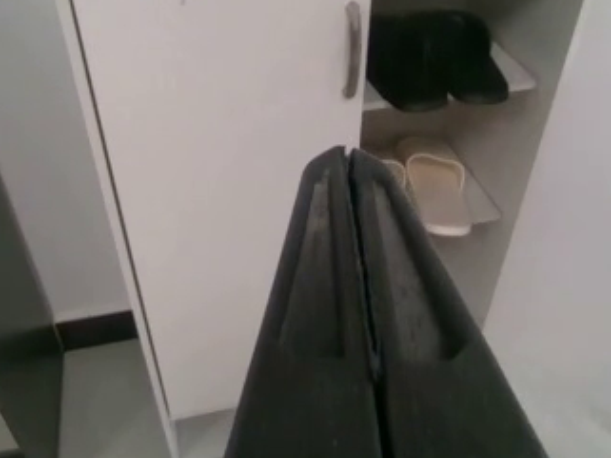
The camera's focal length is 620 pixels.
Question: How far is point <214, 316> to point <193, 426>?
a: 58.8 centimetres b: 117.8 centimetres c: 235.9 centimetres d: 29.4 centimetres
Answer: d

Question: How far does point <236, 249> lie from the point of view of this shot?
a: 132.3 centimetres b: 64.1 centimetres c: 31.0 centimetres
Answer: b

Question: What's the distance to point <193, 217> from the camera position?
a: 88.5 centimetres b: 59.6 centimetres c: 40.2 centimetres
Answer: b

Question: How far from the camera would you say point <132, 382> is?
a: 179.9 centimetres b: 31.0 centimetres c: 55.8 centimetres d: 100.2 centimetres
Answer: d

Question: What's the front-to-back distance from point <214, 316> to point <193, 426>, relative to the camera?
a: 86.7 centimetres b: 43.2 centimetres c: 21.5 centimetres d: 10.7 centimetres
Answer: c

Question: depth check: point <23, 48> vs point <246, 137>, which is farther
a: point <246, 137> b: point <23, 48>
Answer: b

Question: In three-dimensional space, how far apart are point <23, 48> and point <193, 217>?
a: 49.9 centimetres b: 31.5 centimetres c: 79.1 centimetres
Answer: b

